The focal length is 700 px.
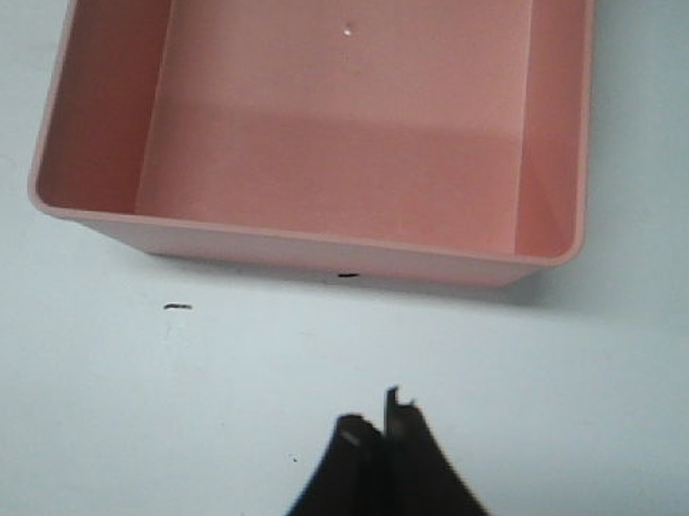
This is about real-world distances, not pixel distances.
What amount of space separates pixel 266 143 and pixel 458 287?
14.2cm

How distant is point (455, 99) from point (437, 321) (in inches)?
5.35

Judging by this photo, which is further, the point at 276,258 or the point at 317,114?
the point at 317,114

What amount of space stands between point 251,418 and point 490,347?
0.139m

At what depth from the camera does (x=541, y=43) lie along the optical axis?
1.336ft

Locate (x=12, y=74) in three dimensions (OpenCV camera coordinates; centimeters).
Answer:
(-20.0, -11.0, 43.8)

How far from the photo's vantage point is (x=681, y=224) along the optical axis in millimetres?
406

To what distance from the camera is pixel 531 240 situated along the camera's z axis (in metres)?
0.371

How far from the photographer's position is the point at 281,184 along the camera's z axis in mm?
416

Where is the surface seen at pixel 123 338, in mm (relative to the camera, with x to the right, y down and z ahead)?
(-125, 46, 401)

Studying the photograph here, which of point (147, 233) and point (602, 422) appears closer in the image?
point (147, 233)

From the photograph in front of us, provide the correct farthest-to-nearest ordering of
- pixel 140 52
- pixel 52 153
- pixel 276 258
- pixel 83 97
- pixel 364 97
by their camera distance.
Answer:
pixel 364 97 > pixel 140 52 > pixel 276 258 > pixel 83 97 > pixel 52 153

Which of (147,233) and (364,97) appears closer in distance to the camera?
(147,233)

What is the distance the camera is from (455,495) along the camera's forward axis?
85 millimetres

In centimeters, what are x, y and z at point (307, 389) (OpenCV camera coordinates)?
(-2.1, 7.4, 39.2)

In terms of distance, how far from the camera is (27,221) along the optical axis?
0.418m

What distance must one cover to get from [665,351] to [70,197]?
0.324 m

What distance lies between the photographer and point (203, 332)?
40.0 cm

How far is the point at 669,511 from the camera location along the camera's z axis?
0.371m

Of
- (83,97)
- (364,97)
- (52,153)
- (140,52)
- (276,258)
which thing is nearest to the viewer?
(52,153)

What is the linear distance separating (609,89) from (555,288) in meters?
0.129

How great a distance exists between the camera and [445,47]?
433 millimetres

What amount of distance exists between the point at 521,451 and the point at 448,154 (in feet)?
0.574
